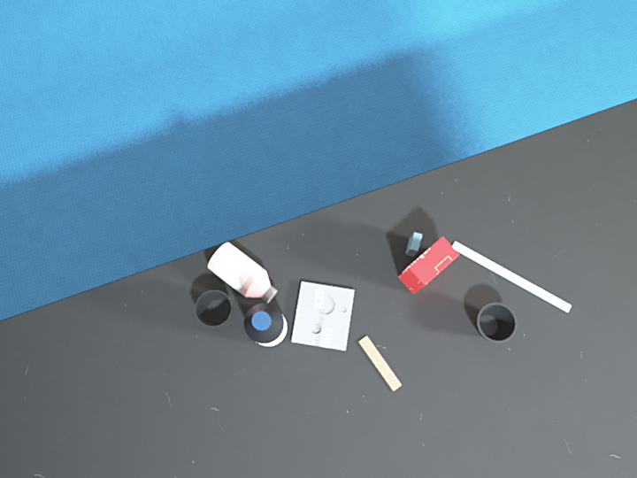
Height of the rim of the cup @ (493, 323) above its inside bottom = 2.2 inches
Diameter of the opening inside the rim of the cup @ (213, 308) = 2.5 inches
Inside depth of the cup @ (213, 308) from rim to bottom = 2.1 inches
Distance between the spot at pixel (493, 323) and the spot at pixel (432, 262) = 7.9 inches
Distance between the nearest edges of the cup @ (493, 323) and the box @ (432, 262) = 3.9 inches
